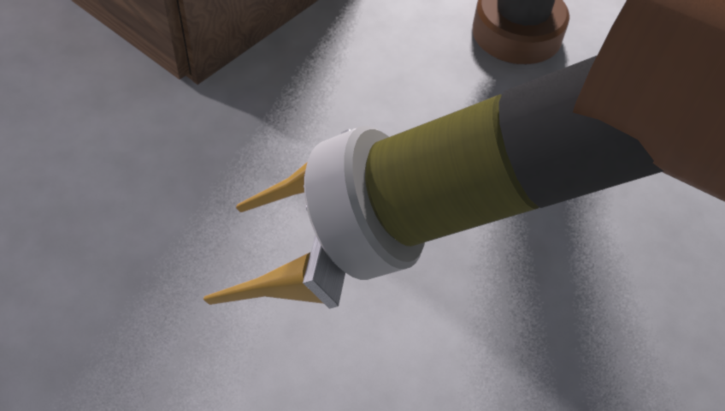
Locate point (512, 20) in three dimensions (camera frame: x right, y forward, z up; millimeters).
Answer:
(138, 719, 169)

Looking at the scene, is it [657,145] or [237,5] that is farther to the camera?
[237,5]

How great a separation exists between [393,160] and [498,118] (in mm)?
48

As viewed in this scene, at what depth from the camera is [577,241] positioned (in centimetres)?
62.4

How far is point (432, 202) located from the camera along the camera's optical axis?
323 millimetres

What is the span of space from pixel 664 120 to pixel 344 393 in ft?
1.10

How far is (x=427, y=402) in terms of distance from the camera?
539 mm

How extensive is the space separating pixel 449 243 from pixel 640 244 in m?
0.15

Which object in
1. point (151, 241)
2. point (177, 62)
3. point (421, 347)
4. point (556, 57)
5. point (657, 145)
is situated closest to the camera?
point (657, 145)

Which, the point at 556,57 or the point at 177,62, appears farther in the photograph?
the point at 556,57

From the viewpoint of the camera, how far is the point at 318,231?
0.34 m

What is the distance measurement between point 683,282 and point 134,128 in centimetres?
46.5

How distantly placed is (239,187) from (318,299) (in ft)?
1.02

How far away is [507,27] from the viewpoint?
715 millimetres

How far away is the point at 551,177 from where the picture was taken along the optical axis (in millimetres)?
301

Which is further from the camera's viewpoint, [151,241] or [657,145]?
[151,241]

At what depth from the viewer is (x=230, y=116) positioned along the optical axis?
0.68 metres

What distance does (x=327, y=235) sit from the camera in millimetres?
338

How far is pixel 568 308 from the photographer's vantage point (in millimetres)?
587

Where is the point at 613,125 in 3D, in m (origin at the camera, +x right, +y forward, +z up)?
(0.091, 0.283, 0.029)

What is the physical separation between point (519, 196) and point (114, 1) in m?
0.50

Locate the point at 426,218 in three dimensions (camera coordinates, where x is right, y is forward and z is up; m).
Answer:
(0.027, 0.329, -0.006)

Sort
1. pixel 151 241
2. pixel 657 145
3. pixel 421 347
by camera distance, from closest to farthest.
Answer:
pixel 657 145, pixel 421 347, pixel 151 241
